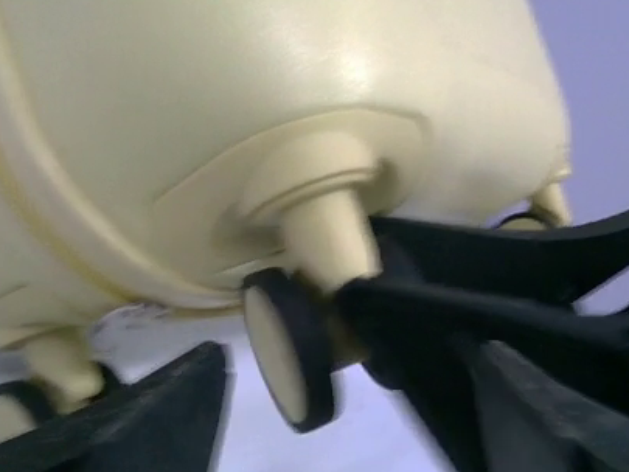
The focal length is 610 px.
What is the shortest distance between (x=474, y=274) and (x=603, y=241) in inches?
1.97

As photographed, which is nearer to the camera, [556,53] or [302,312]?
[302,312]

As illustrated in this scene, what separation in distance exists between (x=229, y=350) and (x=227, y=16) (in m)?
0.287

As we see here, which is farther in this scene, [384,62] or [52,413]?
[52,413]

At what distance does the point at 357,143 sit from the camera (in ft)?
0.625

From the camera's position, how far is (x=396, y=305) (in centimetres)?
16.4

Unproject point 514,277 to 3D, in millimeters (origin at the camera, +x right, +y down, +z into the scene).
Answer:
(73, 15, 217)

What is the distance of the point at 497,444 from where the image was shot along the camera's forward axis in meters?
0.119

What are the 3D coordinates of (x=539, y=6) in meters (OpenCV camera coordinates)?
(0.315, -0.320, 0.851)

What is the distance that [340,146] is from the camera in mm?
185

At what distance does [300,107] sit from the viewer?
0.179 meters

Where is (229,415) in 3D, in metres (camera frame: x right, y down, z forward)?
(-0.057, 0.120, 0.402)

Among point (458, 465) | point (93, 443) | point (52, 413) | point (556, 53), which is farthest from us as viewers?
point (556, 53)

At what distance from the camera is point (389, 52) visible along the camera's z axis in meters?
0.198

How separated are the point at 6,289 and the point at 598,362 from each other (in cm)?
22.1

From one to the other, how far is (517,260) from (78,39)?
159 mm

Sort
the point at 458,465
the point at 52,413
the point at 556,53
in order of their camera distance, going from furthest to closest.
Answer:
the point at 556,53 → the point at 52,413 → the point at 458,465

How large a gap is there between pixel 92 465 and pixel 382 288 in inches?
3.94

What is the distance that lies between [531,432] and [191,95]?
0.429 feet

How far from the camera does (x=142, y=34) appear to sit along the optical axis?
18.1 centimetres

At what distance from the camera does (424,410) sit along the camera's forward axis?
0.534ft

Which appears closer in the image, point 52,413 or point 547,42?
point 52,413

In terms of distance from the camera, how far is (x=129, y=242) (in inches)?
8.09
